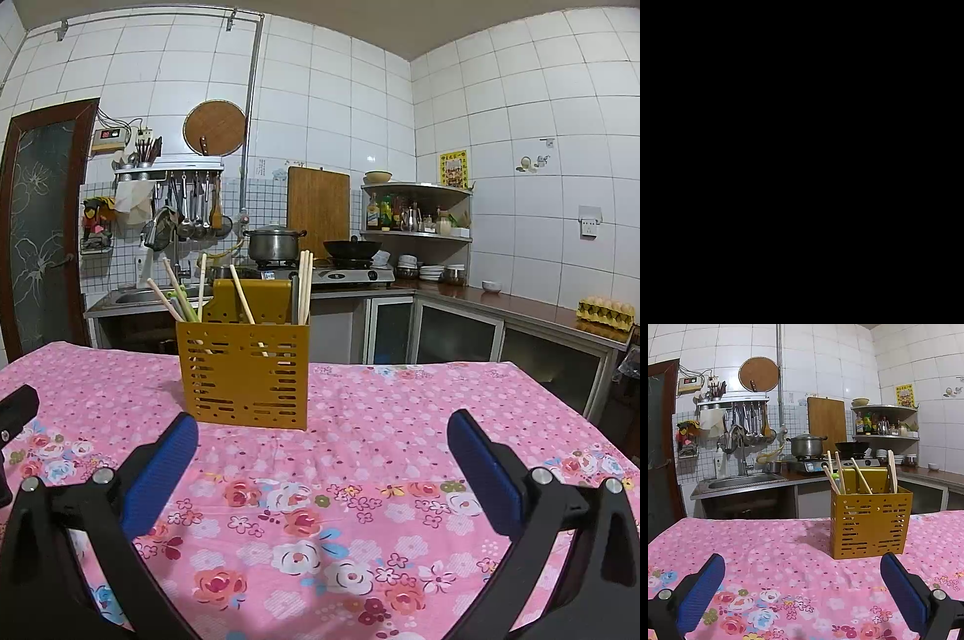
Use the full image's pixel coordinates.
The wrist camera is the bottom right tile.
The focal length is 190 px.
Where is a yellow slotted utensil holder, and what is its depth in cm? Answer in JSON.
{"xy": [870, 524], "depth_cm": 32.9}
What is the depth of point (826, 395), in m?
1.690
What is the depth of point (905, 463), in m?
1.792
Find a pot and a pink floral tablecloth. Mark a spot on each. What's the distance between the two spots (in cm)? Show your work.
Pot: pixel (806, 446), depth: about 134.6 cm
Pink floral tablecloth: pixel (777, 576), depth: about 30.4 cm
Difference in the image plane: about 53.8 cm
Depth difference = 134.6 - 30.4 = 104.2 cm
Total distance = sqrt(difference in the image plane^2 + depth difference^2) = sqrt(53.8^2 + 104.2^2) = 117.3 cm
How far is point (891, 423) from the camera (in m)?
1.776
